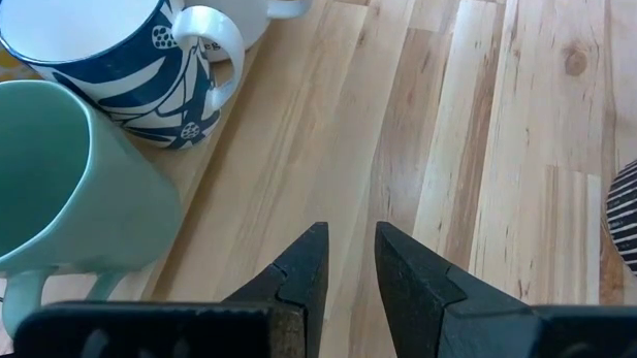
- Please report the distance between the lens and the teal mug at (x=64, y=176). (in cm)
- 21 cm from the camera.
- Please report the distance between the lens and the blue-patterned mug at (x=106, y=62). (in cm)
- 15 cm from the camera.
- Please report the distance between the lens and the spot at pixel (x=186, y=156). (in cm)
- 25 cm from the camera.
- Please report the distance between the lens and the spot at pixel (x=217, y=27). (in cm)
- 17 cm from the camera.
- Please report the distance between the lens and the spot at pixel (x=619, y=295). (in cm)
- 23 cm from the camera.
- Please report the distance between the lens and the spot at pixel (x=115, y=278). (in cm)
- 19 cm from the camera.
